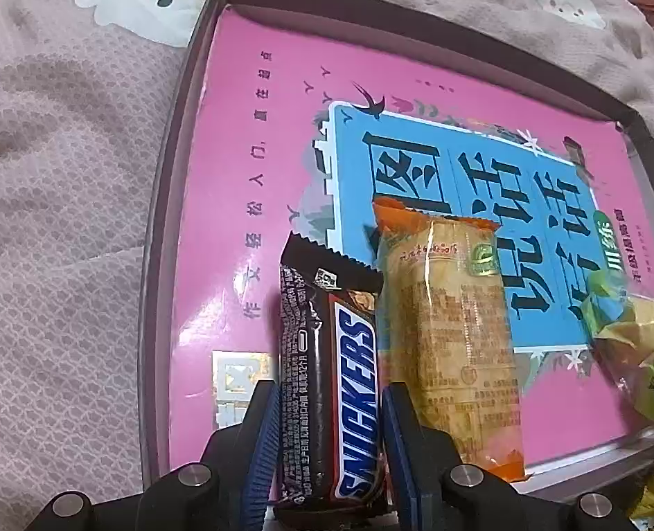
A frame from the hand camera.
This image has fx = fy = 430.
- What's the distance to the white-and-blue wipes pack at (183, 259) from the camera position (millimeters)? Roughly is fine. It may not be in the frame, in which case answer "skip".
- skip
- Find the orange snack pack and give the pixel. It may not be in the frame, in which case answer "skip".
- (451, 343)
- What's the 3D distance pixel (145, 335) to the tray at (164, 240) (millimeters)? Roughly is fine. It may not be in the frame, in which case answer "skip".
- Around 32 millimeters
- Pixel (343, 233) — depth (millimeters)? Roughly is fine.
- Around 161 millimeters
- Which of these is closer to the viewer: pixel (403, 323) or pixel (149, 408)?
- Pixel (149, 408)
